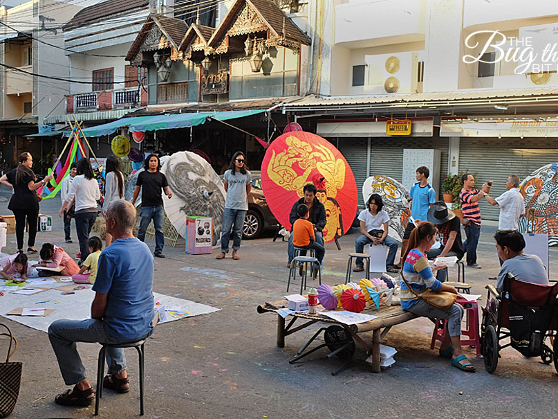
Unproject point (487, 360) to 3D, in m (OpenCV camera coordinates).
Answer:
(1.75, 1.26, 5.19)

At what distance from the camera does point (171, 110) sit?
829 inches

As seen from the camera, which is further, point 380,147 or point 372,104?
point 380,147

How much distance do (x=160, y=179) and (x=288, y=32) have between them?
30.5ft

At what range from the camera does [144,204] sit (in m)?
10.5

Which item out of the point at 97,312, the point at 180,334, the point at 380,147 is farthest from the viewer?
the point at 380,147

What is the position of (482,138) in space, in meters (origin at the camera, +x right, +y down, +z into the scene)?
(5.10, -1.78, 15.49)

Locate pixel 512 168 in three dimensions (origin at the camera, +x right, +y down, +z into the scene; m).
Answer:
(5.69, -0.99, 15.10)

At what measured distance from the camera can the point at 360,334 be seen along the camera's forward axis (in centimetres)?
607

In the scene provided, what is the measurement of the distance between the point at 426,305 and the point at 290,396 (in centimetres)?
154

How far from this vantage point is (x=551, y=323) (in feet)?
16.4

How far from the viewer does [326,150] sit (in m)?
10.2

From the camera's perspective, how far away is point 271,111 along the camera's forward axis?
17500mm

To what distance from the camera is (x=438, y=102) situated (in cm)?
1317

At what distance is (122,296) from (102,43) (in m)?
25.2

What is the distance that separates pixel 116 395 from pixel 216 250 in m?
7.33

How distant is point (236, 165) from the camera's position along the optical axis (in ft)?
35.6

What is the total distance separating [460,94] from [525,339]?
10.1m

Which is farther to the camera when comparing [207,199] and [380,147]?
[380,147]

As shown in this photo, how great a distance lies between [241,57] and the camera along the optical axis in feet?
67.6

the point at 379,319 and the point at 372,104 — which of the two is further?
the point at 372,104

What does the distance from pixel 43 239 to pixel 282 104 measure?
735cm

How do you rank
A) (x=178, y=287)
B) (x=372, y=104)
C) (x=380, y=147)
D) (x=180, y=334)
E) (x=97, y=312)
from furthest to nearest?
1. (x=380, y=147)
2. (x=372, y=104)
3. (x=178, y=287)
4. (x=180, y=334)
5. (x=97, y=312)
